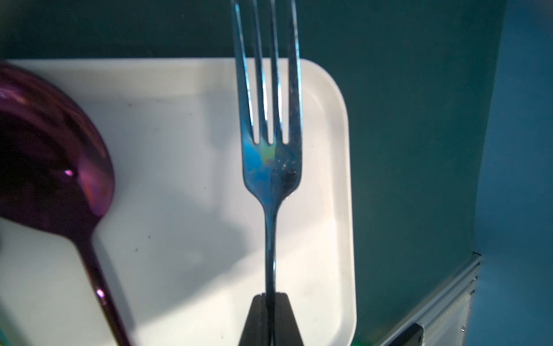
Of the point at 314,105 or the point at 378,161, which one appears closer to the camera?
the point at 314,105

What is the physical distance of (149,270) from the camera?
3.82 inches

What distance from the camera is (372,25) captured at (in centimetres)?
14.6

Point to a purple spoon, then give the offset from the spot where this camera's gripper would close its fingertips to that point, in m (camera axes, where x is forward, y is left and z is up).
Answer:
(54, 156), offset (-0.032, 0.072, 0.059)

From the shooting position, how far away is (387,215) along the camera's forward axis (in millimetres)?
198

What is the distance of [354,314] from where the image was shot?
18.2 centimetres

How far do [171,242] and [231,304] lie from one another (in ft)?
0.18

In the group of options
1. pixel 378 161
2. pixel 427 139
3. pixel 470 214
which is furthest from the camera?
pixel 470 214

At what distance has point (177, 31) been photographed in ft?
0.29

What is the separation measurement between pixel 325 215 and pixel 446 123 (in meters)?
0.20

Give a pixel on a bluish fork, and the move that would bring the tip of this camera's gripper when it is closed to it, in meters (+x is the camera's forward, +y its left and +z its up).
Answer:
(271, 167), offset (-0.018, 0.001, 0.056)

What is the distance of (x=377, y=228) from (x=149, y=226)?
0.19m

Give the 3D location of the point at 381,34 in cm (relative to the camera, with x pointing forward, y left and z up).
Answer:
(15.2, -8.5, 11.0)

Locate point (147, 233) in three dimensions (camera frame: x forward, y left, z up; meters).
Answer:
(0.094, 0.061, -0.022)

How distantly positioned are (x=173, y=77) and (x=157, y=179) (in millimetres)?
44

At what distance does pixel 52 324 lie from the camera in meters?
0.08

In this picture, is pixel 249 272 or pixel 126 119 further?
pixel 249 272

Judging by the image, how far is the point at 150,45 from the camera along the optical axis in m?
0.09

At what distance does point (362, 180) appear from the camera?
0.556 ft
